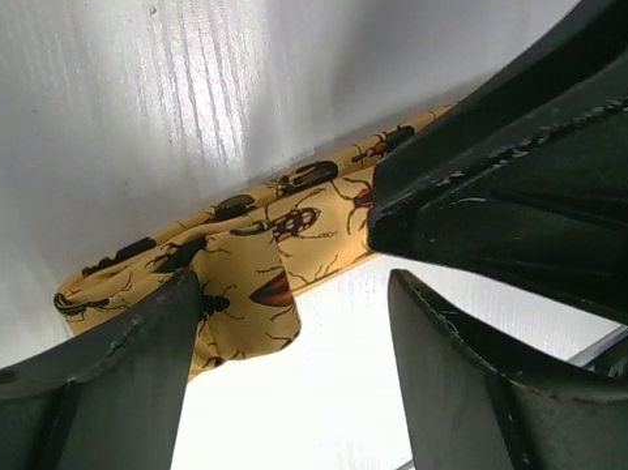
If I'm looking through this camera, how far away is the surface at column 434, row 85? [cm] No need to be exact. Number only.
20
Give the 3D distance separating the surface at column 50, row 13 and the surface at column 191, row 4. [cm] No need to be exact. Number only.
4
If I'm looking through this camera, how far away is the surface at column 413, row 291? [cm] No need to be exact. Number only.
13
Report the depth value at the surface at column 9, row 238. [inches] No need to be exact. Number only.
5
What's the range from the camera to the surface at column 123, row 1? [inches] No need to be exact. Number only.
5
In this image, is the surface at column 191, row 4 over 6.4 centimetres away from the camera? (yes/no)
yes
